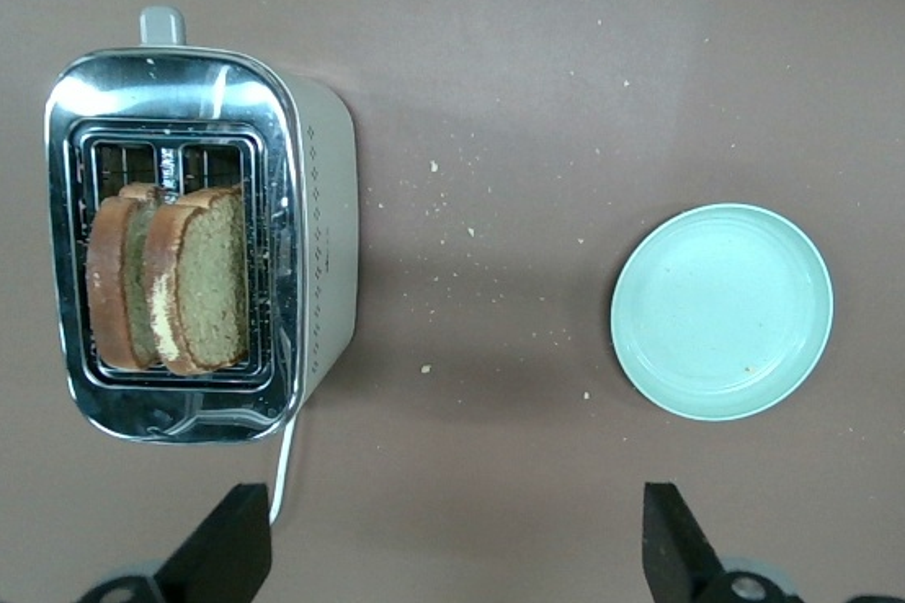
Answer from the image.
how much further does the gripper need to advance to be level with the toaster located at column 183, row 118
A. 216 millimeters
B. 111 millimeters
A
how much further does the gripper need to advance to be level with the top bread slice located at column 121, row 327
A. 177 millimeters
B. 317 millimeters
A
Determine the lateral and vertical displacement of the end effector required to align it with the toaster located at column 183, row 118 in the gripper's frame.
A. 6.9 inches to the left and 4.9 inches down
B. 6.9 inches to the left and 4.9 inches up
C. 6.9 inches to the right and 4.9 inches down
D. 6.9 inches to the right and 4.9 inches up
B
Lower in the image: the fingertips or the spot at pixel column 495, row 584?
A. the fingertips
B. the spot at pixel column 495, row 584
B
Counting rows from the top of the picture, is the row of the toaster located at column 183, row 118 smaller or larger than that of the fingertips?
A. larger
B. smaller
B
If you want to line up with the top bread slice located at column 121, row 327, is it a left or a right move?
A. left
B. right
A
